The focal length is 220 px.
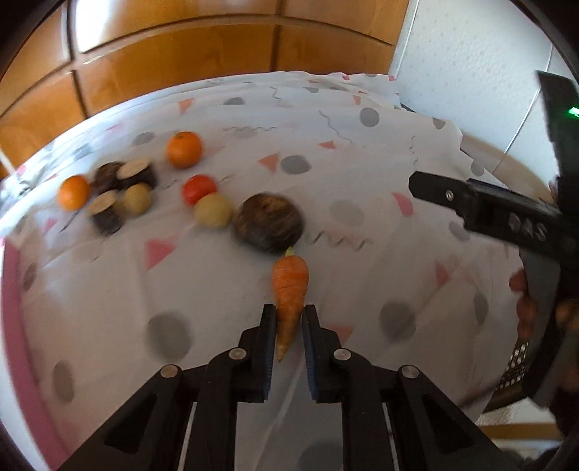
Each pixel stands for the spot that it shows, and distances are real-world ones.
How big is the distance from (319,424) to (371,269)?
0.110 meters

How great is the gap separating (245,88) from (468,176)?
0.425m

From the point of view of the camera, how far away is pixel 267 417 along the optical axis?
9.4cm

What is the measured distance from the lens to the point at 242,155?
0.217 m

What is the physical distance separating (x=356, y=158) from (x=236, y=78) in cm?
30.3

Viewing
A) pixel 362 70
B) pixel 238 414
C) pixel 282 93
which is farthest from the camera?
pixel 362 70

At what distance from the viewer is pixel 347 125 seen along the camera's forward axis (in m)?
0.266

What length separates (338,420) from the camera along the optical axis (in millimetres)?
96

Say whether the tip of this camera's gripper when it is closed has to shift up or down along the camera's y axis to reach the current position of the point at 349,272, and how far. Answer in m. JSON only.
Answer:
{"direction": "up", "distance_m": 0.020}

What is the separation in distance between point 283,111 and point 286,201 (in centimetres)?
19.2

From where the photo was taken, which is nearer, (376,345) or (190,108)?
(376,345)

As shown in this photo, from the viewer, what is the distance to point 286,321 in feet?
0.377

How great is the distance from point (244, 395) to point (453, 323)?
0.533ft

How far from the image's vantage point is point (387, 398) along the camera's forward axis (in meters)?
0.060

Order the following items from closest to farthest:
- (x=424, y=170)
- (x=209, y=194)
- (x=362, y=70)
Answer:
1. (x=209, y=194)
2. (x=424, y=170)
3. (x=362, y=70)

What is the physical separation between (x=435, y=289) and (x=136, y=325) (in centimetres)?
21.8

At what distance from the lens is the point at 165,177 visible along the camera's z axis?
18.9 cm

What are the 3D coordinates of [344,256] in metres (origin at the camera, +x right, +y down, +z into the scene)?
(0.042, 0.003, 0.159)

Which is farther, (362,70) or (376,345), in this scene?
(362,70)

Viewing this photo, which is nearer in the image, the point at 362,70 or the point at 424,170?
the point at 424,170

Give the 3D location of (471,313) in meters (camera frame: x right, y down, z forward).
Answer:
(0.159, 0.053, 0.139)

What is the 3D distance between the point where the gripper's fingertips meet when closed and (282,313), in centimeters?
1.4

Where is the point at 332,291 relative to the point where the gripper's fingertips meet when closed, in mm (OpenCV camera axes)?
(29, -9, 11)

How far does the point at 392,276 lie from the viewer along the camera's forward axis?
0.500 feet

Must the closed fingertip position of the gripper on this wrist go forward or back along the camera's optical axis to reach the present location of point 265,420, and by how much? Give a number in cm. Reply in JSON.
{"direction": "back", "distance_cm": 3.7}

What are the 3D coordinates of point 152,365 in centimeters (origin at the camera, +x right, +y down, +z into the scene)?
(-7.8, 6.6, 10.0)

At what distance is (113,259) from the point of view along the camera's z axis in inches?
5.19
